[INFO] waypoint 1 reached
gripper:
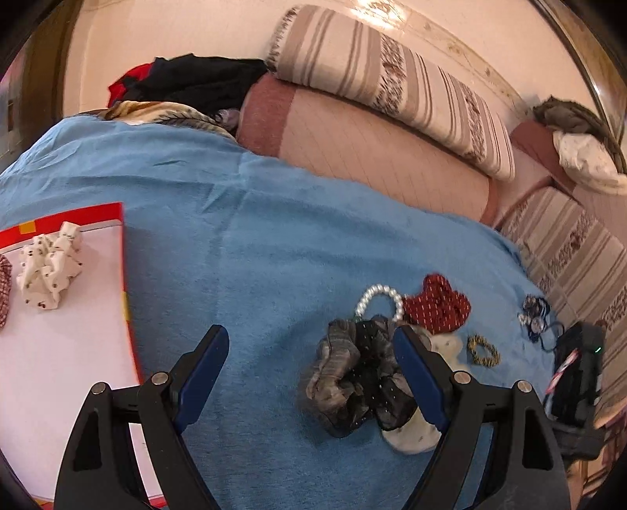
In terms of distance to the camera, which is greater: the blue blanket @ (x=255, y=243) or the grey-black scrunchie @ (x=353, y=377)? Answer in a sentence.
The blue blanket is the farther one.
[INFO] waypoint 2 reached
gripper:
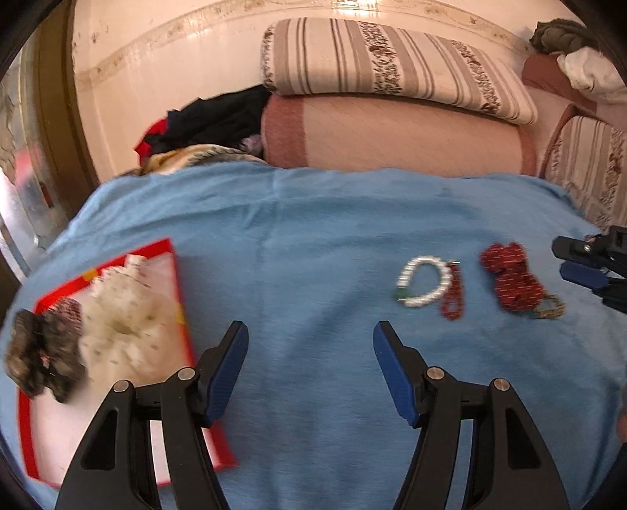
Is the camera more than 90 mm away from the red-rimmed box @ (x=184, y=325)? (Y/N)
Y
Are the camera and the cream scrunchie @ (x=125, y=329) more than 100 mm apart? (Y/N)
Y
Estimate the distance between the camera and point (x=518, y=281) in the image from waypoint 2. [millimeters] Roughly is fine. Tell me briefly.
Roughly 188 mm.
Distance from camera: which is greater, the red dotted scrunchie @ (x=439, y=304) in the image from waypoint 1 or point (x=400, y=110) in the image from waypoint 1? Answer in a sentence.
That would be point (x=400, y=110) in the image from waypoint 1.
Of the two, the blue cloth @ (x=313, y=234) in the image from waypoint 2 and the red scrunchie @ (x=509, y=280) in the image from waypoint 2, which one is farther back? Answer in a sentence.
It would be the blue cloth.
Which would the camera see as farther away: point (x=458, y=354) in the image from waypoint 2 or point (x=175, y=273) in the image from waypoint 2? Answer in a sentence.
That's point (x=175, y=273) in the image from waypoint 2.
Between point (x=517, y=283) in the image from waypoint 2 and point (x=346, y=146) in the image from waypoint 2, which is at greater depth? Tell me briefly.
Probably point (x=346, y=146) in the image from waypoint 2.
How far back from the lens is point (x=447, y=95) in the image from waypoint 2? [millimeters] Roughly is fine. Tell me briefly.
Depth: 368 mm.
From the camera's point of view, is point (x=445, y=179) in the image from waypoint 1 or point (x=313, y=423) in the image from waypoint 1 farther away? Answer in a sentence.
I'd go with point (x=445, y=179) in the image from waypoint 1.
